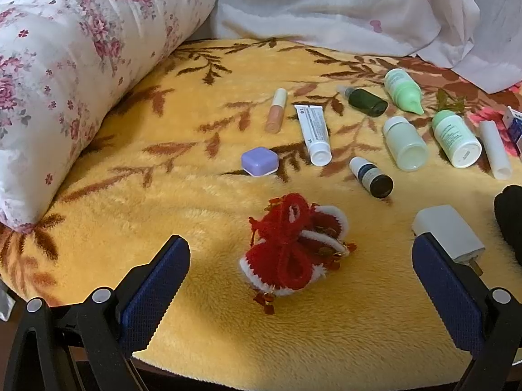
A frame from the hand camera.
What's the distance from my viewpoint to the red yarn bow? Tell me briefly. The camera is 151 millimetres from the red yarn bow.
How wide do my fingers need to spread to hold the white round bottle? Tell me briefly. I'd put it at 41 millimetres.
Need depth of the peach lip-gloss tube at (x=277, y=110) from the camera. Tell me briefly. The depth is 344 millimetres.
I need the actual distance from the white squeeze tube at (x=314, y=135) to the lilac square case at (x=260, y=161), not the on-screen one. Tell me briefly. Around 74 millimetres, point to point.
